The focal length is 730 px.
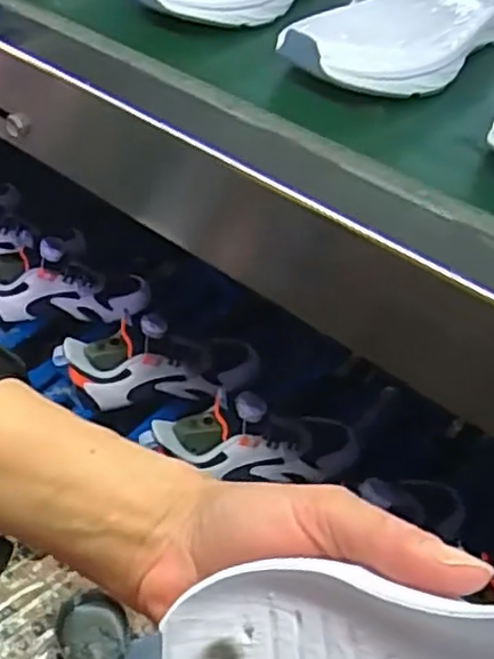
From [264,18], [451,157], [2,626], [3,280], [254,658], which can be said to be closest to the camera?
[254,658]

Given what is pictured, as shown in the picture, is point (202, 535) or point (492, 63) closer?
point (202, 535)

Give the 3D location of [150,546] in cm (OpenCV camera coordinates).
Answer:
(-3.6, 8.1, 26.8)

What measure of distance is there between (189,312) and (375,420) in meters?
0.487

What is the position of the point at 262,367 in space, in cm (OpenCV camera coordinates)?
(1.5, 4.1, 79.3)

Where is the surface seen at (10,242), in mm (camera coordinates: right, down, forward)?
(-281, -103, 845)

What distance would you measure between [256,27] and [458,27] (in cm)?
12.8

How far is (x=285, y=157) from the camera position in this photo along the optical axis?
0.393m

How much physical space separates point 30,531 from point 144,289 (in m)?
0.588

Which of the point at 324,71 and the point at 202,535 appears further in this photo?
the point at 324,71

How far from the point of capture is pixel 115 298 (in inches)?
33.05

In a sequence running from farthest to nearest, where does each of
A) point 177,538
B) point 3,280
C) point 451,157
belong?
point 3,280 → point 451,157 → point 177,538

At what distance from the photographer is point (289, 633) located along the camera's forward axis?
0.233 meters

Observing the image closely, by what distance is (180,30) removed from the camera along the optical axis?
0.480 metres

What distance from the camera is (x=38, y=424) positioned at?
292 millimetres

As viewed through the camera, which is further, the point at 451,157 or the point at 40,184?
the point at 40,184

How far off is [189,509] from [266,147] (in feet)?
0.691

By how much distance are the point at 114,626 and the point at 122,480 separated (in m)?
0.349

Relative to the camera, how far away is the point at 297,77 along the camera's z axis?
46.2cm

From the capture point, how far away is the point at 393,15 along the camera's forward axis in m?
0.479

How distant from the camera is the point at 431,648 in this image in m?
0.200

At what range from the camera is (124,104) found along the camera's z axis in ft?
1.367

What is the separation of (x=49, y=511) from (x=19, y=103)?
1.033 feet
